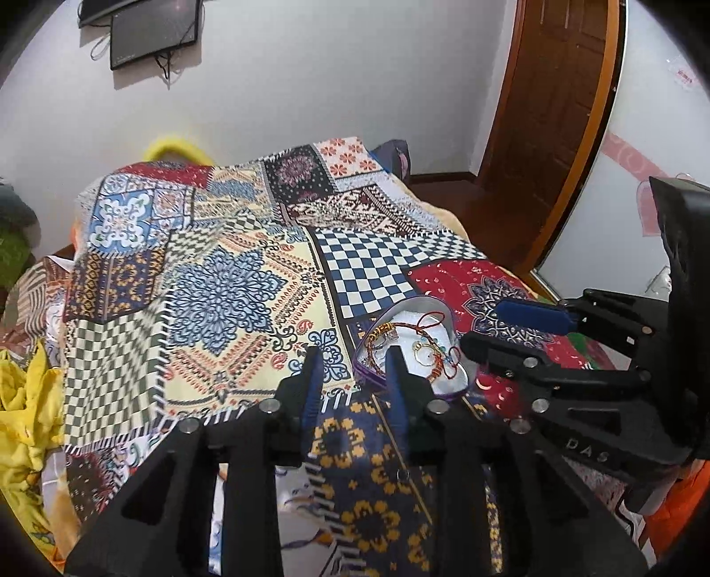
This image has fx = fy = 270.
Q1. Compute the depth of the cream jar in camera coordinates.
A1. No cream jar in view, so I can't say.

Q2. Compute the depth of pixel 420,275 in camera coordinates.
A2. 12.2 in

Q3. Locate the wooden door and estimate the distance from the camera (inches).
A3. 554,111, 42.5 in

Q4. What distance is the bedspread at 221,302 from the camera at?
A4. 9.8 in

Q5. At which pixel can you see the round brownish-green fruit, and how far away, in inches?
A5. I can't find the round brownish-green fruit in this picture.

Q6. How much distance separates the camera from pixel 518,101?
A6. 50.8 in

